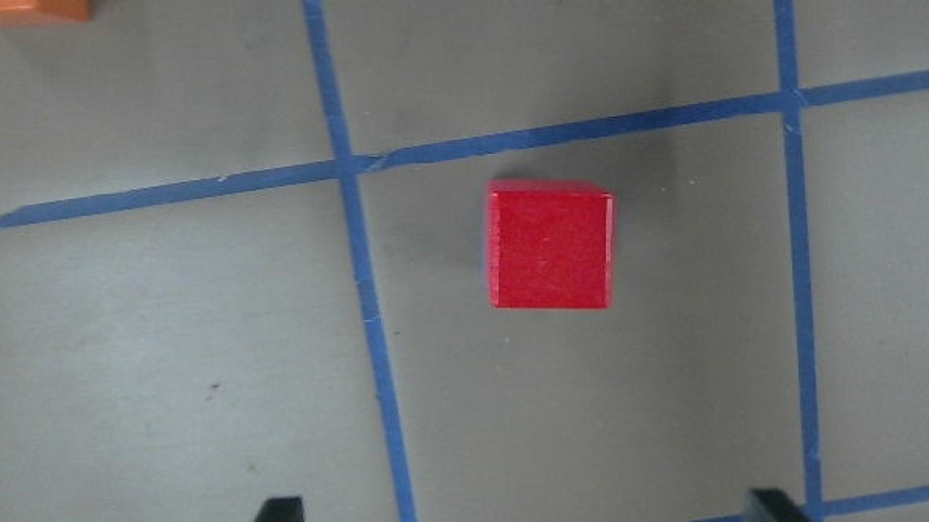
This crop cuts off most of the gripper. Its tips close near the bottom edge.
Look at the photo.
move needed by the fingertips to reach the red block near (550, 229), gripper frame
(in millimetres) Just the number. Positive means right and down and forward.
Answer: (+27, -47, +182)
